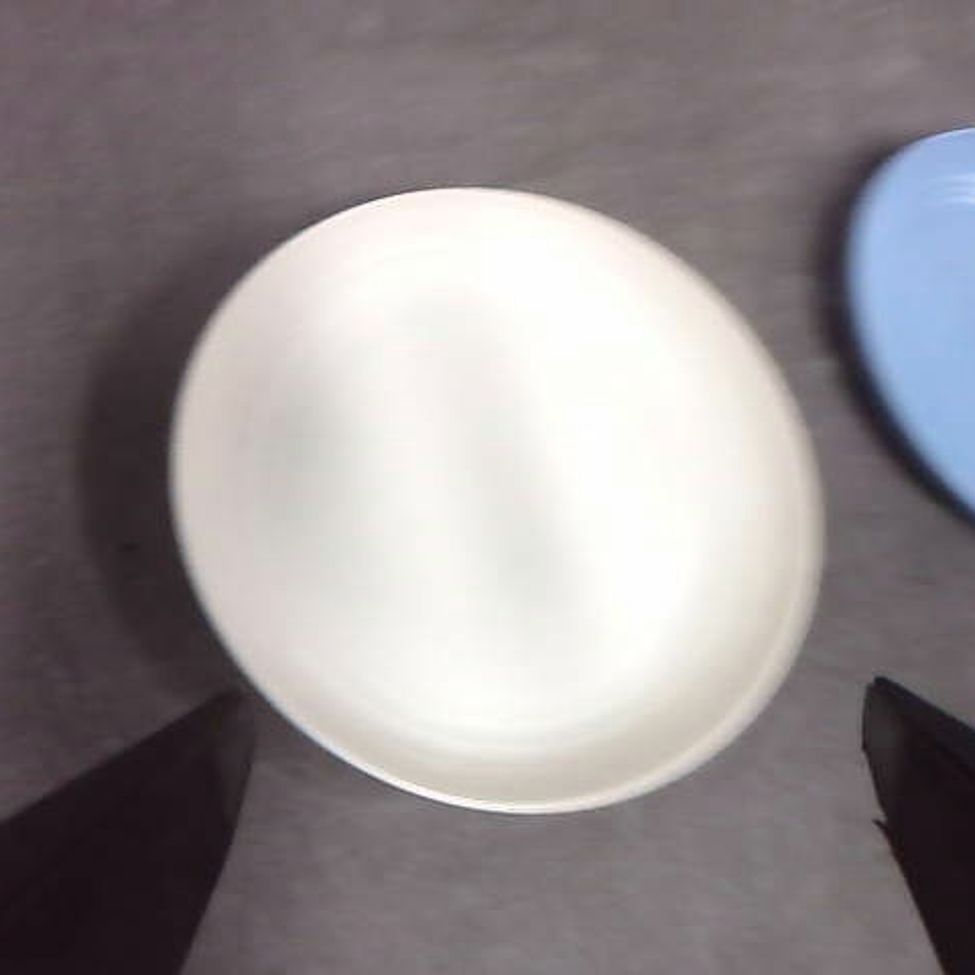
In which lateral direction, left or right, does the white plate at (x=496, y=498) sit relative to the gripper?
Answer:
left
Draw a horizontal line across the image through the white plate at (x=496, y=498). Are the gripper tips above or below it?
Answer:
below
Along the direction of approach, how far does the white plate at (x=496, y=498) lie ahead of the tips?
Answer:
18.3 centimeters
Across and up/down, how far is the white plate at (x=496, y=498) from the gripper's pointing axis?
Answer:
2.3 centimeters left and 4.0 centimeters down
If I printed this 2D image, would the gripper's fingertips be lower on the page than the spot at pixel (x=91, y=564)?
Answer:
yes
